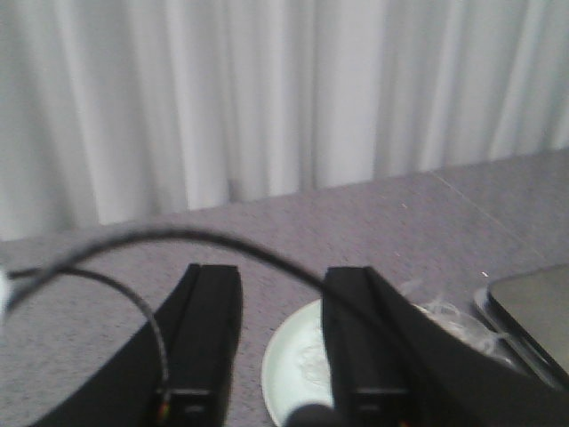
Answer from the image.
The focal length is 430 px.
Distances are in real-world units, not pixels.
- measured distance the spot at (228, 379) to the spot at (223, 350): 0.2 inches
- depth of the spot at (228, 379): 3.2 inches
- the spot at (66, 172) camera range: 24.8 inches
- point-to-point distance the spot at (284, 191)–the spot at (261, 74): 7.4 inches
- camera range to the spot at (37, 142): 23.5 inches
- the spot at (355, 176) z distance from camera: 28.5 inches
